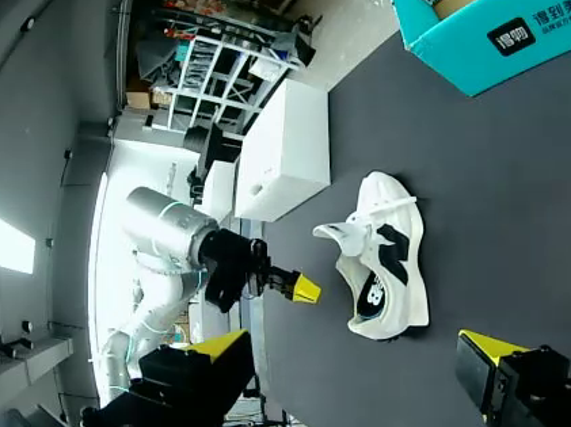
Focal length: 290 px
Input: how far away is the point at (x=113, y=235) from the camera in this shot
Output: 418.0 cm
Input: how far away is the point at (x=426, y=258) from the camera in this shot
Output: 40.9 cm
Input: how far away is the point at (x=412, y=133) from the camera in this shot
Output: 47.1 cm
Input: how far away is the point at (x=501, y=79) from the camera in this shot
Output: 29.9 cm
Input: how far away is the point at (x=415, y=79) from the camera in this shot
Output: 47.8 cm
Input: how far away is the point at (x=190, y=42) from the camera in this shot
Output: 289.4 cm
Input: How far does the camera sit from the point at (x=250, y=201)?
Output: 84.3 cm
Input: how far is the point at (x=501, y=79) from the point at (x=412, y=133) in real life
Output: 19.8 cm
